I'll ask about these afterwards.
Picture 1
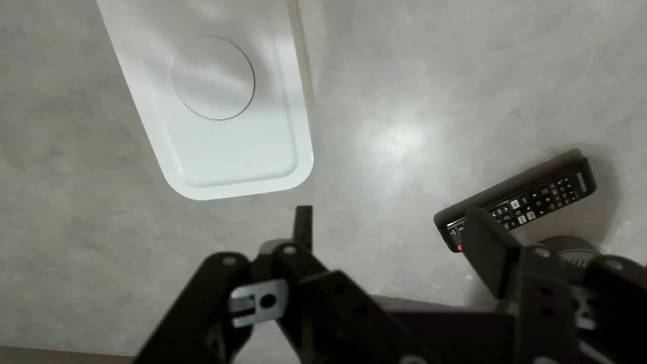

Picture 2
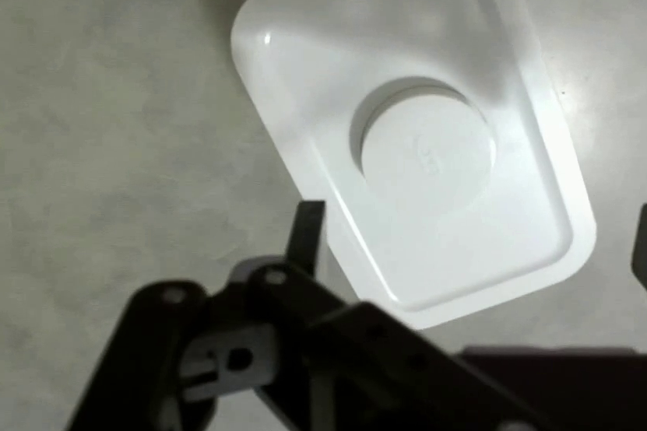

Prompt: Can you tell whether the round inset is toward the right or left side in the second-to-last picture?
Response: Left

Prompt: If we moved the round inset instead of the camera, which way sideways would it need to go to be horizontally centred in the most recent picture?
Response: Left

